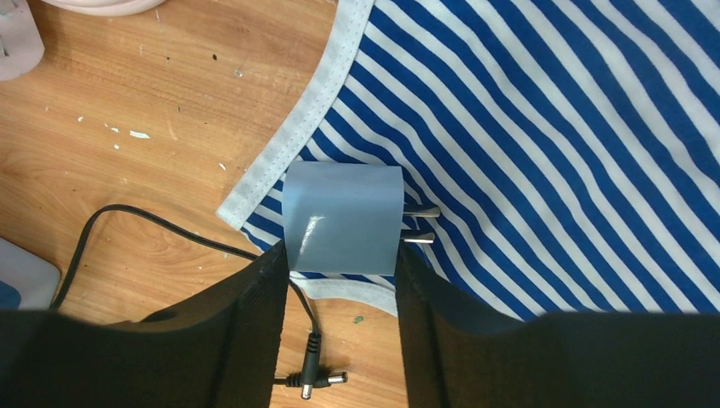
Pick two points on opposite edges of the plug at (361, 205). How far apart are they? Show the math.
True size ≈ 4.1 cm
Opposite edges: (359, 274), (363, 164)
Size in pixels = √((363 - 359)² + (274 - 164)²) = 110 px
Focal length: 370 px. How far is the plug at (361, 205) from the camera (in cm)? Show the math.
Depth = focal length × true size / size in pixels = 370 × 4.1 / 110 = 13.8 cm
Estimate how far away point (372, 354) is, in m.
0.192
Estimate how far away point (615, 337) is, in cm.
3.3
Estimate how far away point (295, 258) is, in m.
0.136
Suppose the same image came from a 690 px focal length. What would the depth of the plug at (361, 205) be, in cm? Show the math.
Depth = focal length × true size / size in pixels = 690 × 4.1 / 110 = 25.7 cm
